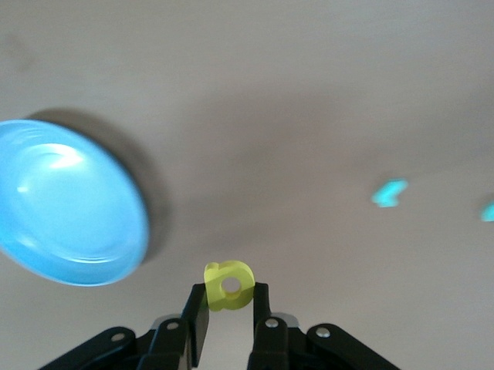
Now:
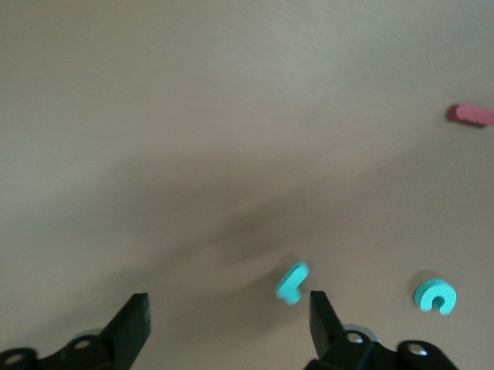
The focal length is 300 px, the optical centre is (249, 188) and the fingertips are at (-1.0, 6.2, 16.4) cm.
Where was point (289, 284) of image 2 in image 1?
[384, 194]
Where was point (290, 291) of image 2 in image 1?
[385, 199]
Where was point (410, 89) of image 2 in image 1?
out of view
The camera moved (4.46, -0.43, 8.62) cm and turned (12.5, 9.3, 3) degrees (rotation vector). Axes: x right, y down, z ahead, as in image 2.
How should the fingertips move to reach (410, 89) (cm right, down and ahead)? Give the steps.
In image 1: out of view, so can't triangulate
Depth by eye ≈ 17.9 cm
Right of the camera = (x - centre x) · depth / focal length = (410 - 249) · 17.9 / 300 = 9.6 cm
Down from the camera = (y - centre y) · depth / focal length = (89 - 188) · 17.9 / 300 = -5.9 cm
Offset = (right, down, depth) - fingertips = (9.6, -5.9, 17.9) - (-1.0, 6.2, 16.4) = (10.6, -12.1, 1.5) cm
Is that point where the fingertips would close? no
